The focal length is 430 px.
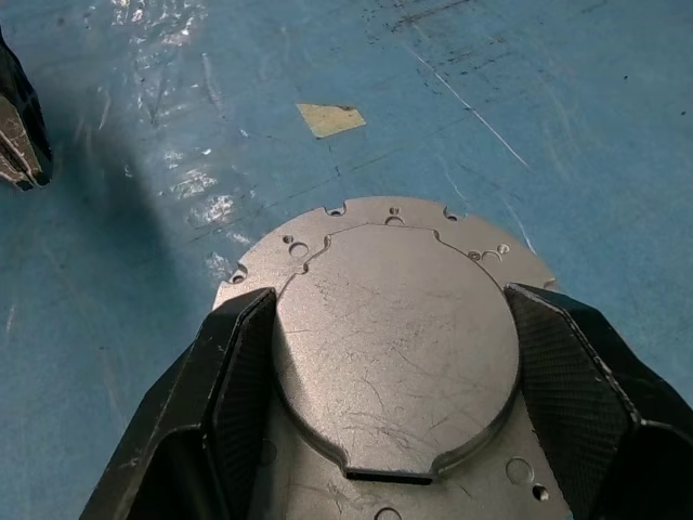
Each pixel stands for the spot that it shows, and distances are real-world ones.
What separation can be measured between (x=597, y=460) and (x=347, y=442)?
41 millimetres

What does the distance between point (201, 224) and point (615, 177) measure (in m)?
0.165

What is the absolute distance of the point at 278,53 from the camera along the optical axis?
0.233 m

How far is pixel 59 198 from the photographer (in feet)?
0.631

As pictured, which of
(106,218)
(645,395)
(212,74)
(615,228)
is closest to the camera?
(645,395)

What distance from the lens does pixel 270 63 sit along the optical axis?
0.229 meters

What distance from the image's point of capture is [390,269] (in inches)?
3.98

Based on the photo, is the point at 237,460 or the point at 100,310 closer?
the point at 237,460

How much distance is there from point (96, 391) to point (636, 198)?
0.204 meters

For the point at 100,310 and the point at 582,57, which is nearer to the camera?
the point at 100,310

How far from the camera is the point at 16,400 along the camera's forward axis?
0.469ft

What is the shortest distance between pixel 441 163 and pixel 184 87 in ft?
0.473

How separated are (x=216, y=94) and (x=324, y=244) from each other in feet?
0.482

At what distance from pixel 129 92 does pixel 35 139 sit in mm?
133

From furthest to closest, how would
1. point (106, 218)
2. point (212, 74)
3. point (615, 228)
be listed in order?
point (212, 74) → point (106, 218) → point (615, 228)

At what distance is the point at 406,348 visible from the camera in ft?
0.292

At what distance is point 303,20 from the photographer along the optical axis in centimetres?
24.8

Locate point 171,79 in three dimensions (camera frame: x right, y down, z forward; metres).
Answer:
(-0.093, -0.099, 0.231)

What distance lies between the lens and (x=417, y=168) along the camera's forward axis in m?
0.178

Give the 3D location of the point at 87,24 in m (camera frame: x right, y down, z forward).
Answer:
(-0.164, -0.153, 0.271)

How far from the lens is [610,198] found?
0.521 feet

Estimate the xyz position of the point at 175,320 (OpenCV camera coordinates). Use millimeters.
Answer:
(-59, 21, 153)
